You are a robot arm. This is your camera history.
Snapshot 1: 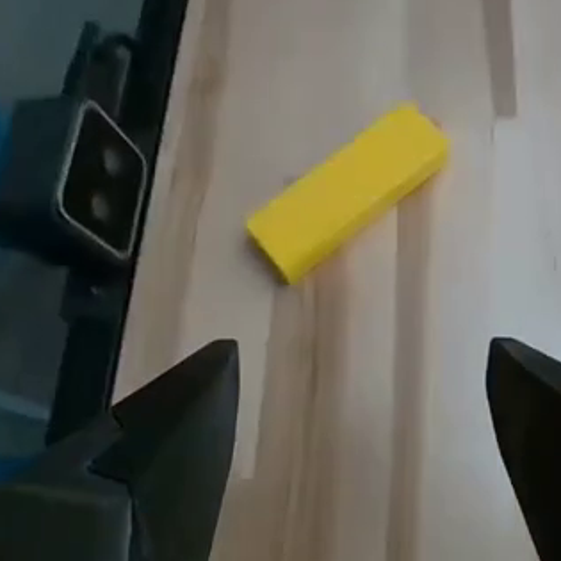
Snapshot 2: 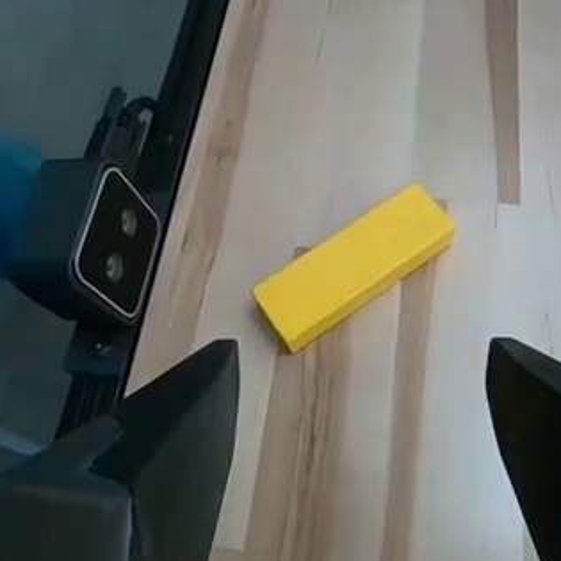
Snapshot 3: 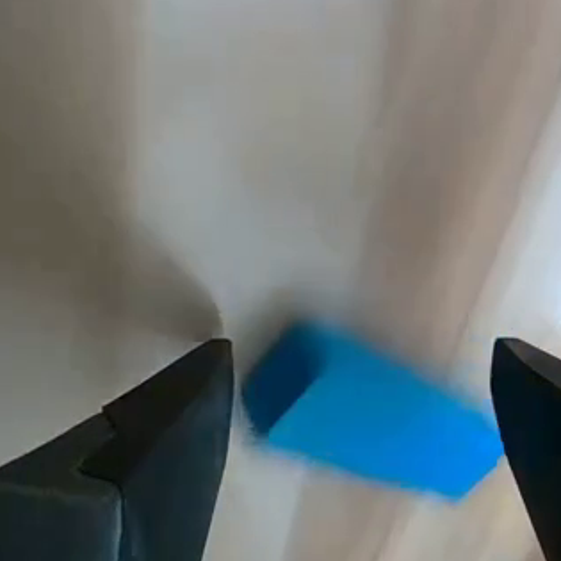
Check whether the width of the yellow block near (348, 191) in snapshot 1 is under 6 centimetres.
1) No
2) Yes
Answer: 2) Yes
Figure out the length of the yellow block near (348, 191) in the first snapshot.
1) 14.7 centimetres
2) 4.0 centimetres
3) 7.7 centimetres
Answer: 3) 7.7 centimetres
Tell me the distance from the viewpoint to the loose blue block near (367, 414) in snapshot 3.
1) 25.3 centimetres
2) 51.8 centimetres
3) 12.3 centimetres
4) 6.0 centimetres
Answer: 3) 12.3 centimetres
